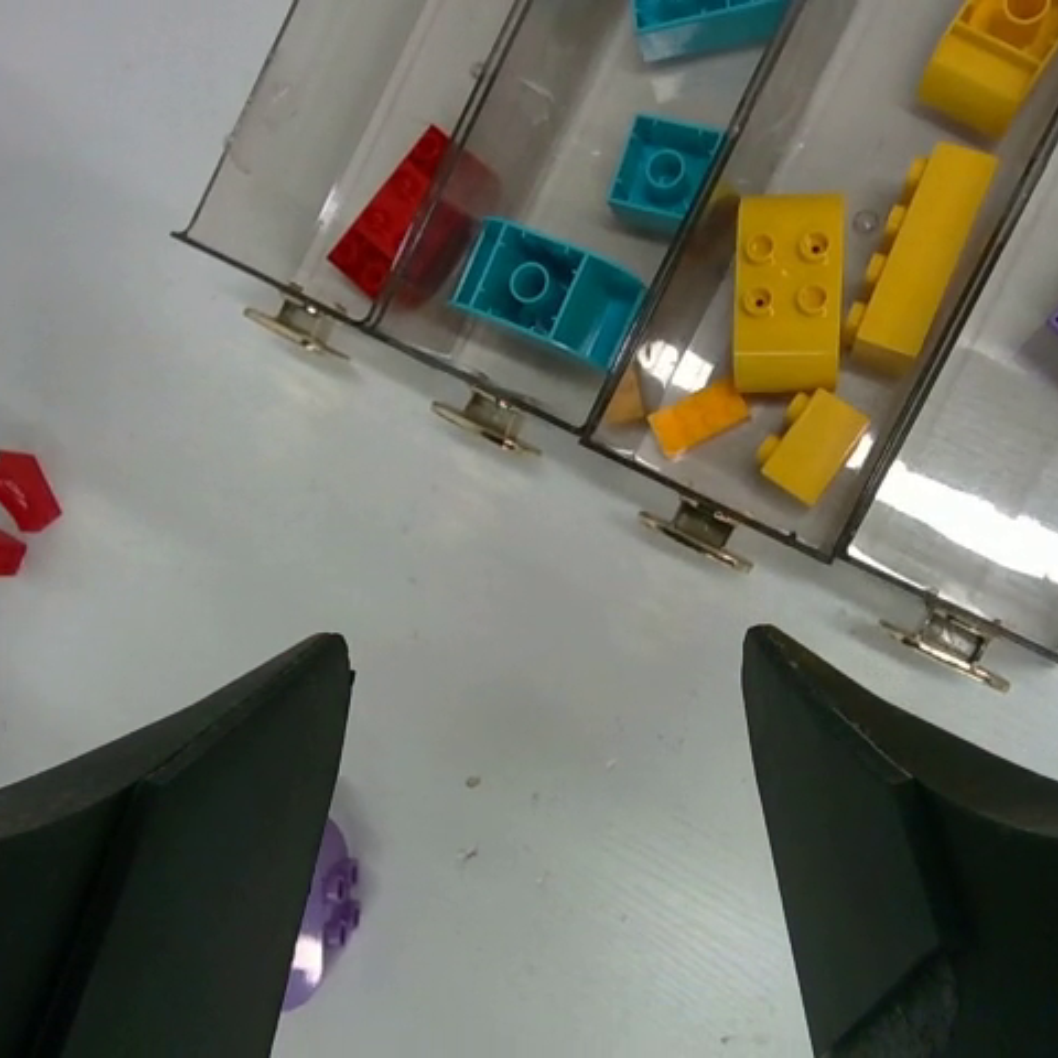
> Which side, right or left, should the arm veer to avoid clipping the yellow lego located at <946, 188>?
left
> If the yellow lego located at <946, 188> were slid straight up to the top edge of the photo, would it still be in the right half?
yes
